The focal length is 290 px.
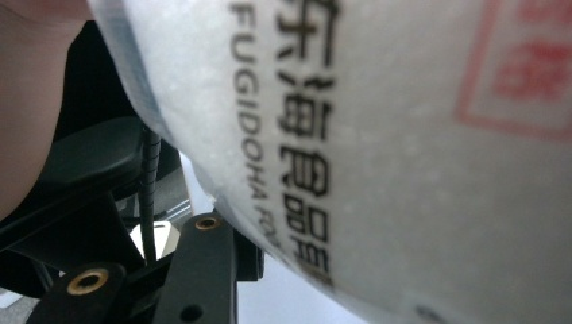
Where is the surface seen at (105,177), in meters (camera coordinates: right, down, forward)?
(-0.139, 0.012, 0.226)

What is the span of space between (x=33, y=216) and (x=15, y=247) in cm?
5.2

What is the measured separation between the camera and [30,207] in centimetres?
22.4

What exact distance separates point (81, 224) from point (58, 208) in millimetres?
34

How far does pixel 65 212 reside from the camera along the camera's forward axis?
0.235 metres

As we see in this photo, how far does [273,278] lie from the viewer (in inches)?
8.39

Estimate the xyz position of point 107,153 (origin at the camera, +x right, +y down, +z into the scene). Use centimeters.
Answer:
(-14.6, -0.7, 24.0)

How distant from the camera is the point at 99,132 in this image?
0.267 metres

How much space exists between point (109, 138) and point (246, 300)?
179 mm

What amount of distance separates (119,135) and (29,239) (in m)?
0.115

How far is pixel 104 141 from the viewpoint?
0.255 meters

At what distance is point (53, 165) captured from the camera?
240 millimetres

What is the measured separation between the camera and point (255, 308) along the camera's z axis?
8.05 inches

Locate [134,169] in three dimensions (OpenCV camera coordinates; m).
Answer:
(-0.120, 0.006, 0.232)

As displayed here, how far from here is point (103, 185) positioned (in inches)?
9.00

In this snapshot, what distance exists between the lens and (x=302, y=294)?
0.652ft
